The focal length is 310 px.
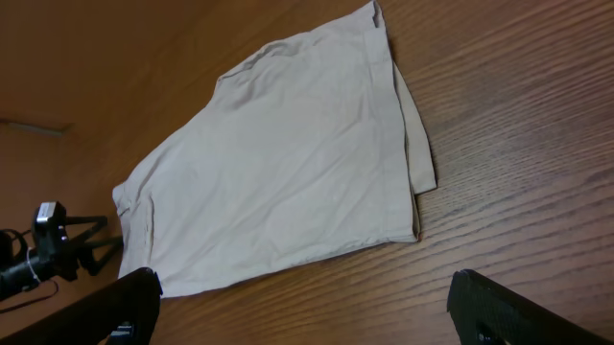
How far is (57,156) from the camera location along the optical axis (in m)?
0.953

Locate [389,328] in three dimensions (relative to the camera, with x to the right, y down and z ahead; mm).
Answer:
(83, 152, 300)

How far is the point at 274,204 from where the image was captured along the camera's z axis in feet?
1.300

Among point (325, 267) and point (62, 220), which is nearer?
point (325, 267)

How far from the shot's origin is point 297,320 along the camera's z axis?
35.7 centimetres

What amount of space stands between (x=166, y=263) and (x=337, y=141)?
32.1cm

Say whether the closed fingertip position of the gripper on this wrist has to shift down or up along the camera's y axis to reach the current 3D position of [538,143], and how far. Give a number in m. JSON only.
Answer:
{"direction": "up", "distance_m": 0.059}

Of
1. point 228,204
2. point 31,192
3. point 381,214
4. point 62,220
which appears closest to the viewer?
point 381,214

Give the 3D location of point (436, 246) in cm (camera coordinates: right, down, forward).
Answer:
(12.5, 7.2, 29.4)

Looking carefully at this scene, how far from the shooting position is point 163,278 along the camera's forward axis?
0.464 m

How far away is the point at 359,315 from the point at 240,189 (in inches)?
8.88

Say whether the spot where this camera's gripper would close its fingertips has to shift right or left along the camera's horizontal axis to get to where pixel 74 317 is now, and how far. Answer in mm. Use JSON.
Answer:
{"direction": "left", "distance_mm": 46}

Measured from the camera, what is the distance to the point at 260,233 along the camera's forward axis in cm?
39.3

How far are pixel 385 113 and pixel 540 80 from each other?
0.466 feet

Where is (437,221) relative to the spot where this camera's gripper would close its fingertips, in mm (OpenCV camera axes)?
(129, 14, 204)

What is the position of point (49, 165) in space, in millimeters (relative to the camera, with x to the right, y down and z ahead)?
(-776, -18, 937)

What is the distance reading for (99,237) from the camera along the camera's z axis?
621 millimetres

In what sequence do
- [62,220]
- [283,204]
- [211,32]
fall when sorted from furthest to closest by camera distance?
[211,32], [62,220], [283,204]

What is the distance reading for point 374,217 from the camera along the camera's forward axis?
31.4cm

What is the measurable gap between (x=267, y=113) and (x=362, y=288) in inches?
10.40

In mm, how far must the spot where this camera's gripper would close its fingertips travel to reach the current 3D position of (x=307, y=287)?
284

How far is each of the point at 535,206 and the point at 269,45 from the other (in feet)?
1.231

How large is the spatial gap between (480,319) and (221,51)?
0.596 m

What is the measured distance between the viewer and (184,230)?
474 mm

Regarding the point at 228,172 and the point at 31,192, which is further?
the point at 31,192

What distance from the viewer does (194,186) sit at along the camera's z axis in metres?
0.488
